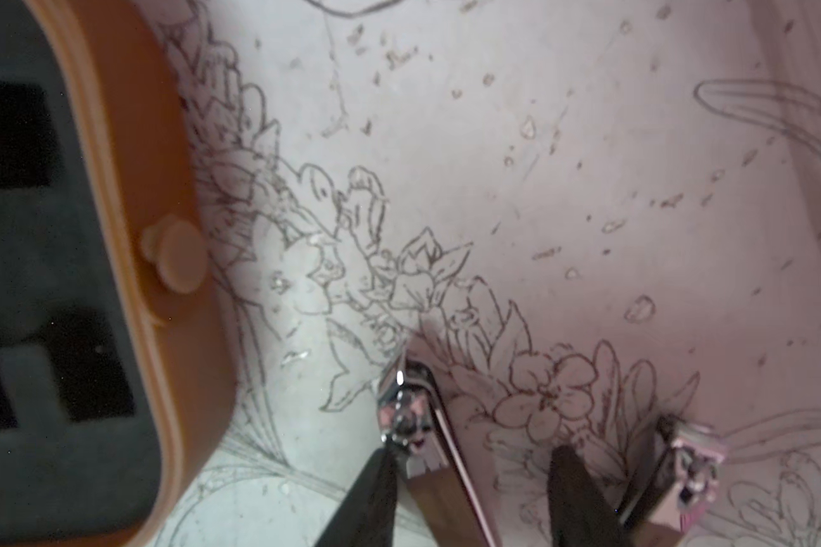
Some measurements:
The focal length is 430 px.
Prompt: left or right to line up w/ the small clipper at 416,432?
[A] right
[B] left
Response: B

